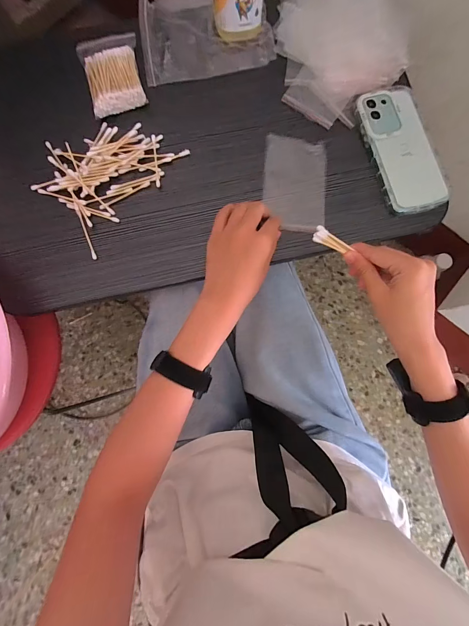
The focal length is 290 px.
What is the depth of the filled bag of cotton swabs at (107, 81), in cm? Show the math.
Opposite edges: (103, 37), (125, 112)
Actual size parallel to the image plane ≈ 10.3 cm
Size in the image = √((125 - 103)² + (112 - 37)²) = 78 px
Distance from the camera = focal length · actual size / size in the image = 290 · 10.3 / 78 = 38.3 cm
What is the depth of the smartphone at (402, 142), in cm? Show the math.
Opposite edges: (378, 90), (424, 211)
Actual size parallel to the image plane ≈ 16.6 cm
Size in the image = √((424 - 378)² + (211 - 90)²) = 129 px
Distance from the camera = focal length · actual size / size in the image = 290 · 16.6 / 129 = 37.3 cm
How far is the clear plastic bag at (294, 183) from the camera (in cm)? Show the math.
Opposite edges: (296, 138), (292, 231)
Actual size parallel to the image plane ≈ 11.9 cm
Size in the image = √((296 - 292)² + (231 - 138)²) = 93 px
Distance from the camera = focal length · actual size / size in the image = 290 · 11.9 / 93 = 37.1 cm
